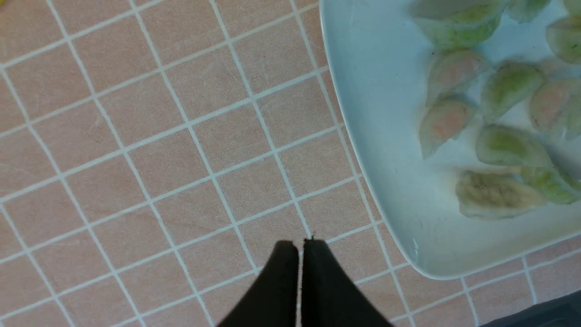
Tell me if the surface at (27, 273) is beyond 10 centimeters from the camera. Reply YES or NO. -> YES
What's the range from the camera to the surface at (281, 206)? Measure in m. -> 0.292 meters
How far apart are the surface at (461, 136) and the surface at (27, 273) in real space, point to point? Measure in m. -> 0.319 meters
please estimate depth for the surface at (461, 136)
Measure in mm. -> 279 millimeters
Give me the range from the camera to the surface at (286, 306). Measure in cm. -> 8.0 centimeters
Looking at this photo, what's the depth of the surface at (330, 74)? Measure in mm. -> 274 millimeters
